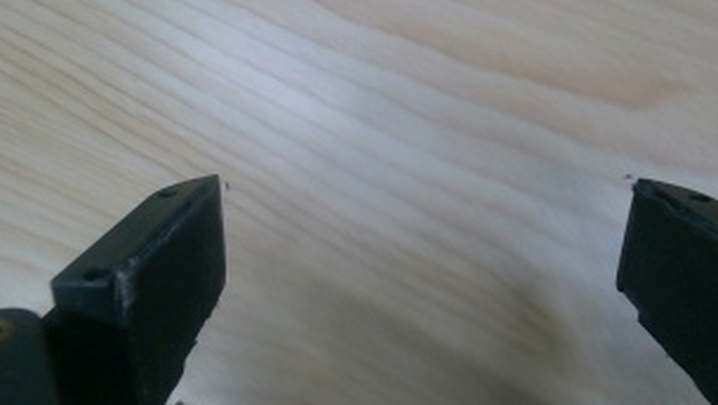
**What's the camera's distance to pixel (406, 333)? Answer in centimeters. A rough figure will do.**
Close to 12 centimeters.

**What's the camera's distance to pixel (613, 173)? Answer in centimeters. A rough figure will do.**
Close to 13 centimeters.

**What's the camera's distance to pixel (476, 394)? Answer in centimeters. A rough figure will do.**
Close to 12 centimeters.

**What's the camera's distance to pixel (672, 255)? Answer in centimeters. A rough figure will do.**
Close to 8 centimeters.

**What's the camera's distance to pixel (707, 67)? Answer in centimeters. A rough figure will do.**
Close to 14 centimeters.

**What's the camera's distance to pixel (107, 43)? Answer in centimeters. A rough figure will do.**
Close to 16 centimeters.

